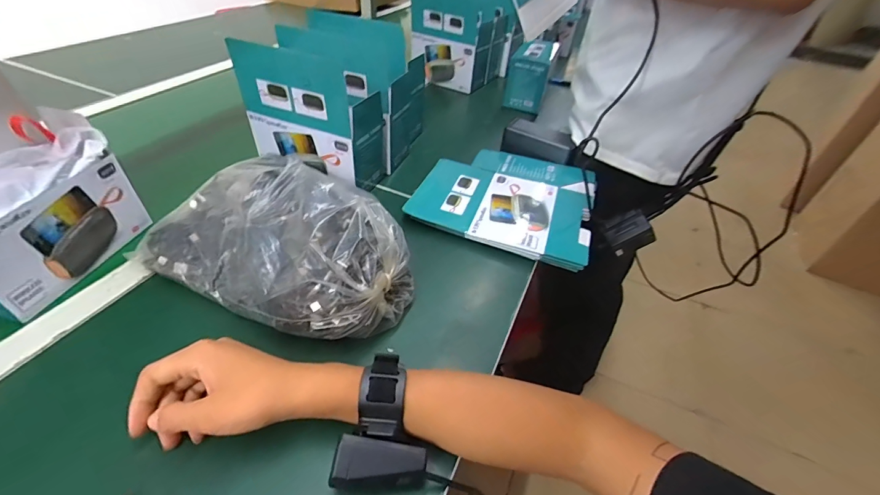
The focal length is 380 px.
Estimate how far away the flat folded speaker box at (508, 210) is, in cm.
59.7
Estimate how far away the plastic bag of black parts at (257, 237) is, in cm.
40.8
